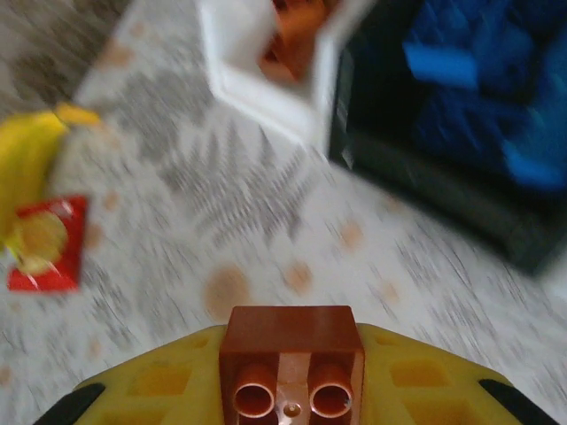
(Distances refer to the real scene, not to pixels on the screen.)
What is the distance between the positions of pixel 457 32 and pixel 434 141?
51mm

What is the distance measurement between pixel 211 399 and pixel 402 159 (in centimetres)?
14.1

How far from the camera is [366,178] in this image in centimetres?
19.0

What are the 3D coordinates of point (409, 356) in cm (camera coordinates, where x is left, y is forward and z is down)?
(-2.6, 7.2, 3.0)

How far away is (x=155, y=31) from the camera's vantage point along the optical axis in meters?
0.392

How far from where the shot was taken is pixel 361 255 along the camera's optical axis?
20.8 centimetres

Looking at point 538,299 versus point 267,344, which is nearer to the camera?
point 267,344

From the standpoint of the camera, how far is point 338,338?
0.076 metres

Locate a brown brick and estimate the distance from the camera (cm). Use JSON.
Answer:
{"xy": [291, 341], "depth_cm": 7.6}

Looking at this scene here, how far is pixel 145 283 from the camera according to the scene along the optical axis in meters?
0.285

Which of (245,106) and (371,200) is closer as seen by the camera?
(371,200)

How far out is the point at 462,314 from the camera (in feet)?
0.574

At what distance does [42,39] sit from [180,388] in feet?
1.808

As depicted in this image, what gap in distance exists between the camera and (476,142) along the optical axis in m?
0.169

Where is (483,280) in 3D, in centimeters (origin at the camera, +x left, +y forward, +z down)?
(-10.0, 17.5, 3.5)

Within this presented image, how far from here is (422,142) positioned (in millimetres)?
179

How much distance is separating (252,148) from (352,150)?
107 millimetres

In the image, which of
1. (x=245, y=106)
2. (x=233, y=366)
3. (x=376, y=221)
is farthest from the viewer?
(x=245, y=106)
